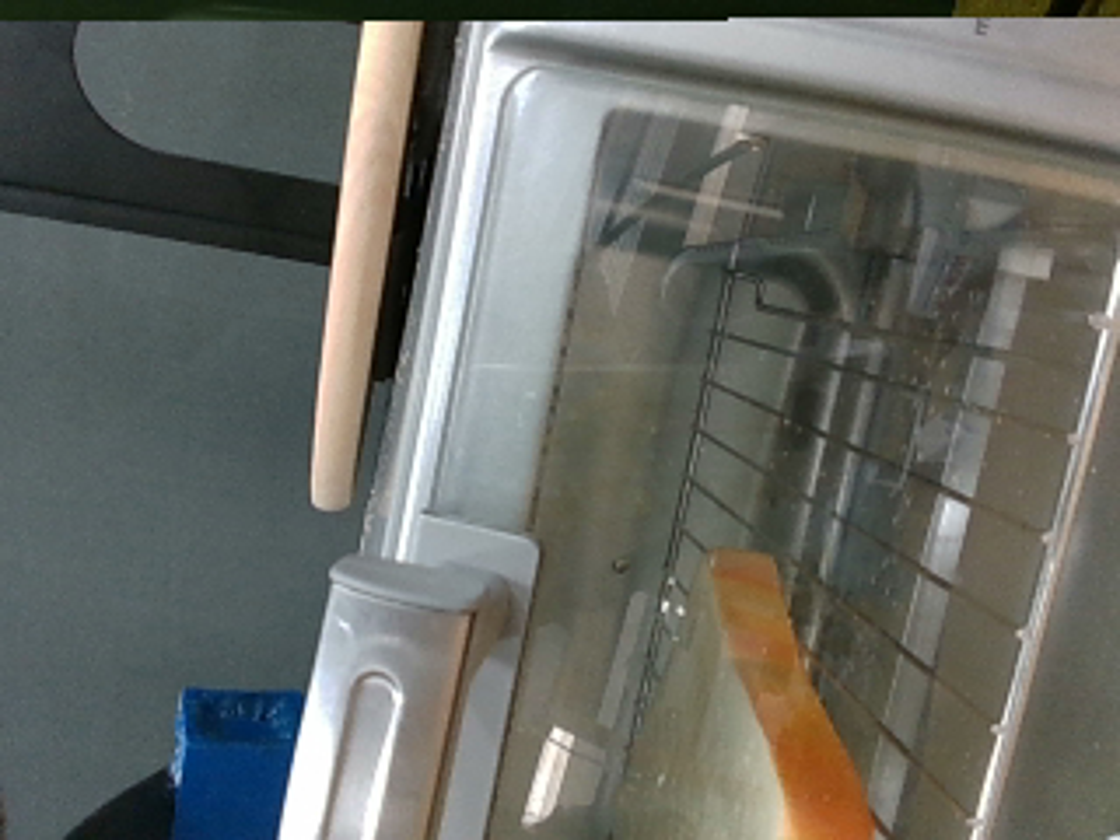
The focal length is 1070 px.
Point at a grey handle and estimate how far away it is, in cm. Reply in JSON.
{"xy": [404, 701], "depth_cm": 14.6}
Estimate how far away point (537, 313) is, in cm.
18.5
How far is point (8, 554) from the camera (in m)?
0.54
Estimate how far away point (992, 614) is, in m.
0.20
